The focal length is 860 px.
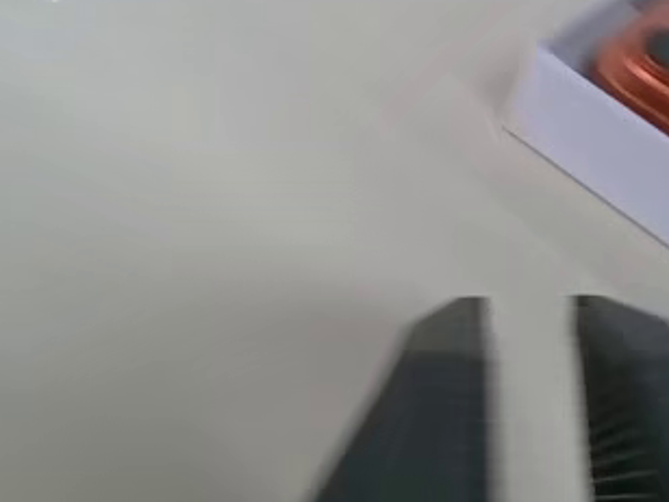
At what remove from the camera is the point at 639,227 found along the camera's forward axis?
0.521ft

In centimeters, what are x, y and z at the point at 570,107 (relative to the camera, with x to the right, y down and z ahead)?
(4.4, -2.7, 15.7)

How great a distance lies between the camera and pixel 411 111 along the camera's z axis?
6.66 inches

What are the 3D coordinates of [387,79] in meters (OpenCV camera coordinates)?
(0.011, -0.035, 0.174)

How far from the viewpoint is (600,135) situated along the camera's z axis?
155 mm

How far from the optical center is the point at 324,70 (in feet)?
0.565

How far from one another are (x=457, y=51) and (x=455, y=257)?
2.28 inches

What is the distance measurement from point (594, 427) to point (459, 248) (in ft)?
0.224

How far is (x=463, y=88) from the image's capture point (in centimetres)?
17.6

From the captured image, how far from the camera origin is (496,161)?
0.164 meters

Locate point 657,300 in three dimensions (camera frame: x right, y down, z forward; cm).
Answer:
(5.8, 0.9, 14.7)

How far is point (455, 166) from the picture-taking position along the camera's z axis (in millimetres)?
161

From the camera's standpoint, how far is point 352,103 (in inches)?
6.60

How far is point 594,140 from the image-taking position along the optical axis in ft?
0.511

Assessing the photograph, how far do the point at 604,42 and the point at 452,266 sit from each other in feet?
0.193
